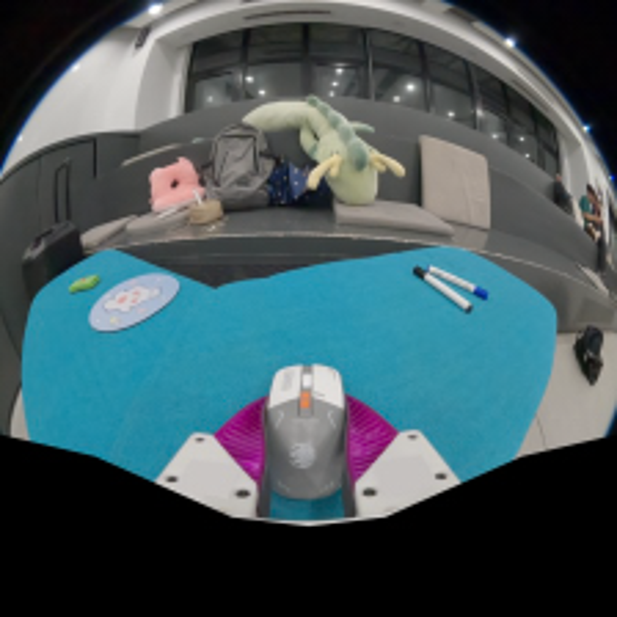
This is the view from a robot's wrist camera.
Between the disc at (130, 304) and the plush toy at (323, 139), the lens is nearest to the disc.
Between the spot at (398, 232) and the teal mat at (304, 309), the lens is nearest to the teal mat at (304, 309).
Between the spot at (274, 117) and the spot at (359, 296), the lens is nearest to the spot at (359, 296).
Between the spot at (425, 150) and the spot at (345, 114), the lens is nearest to the spot at (425, 150).
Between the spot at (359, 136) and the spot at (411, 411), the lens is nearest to the spot at (411, 411).
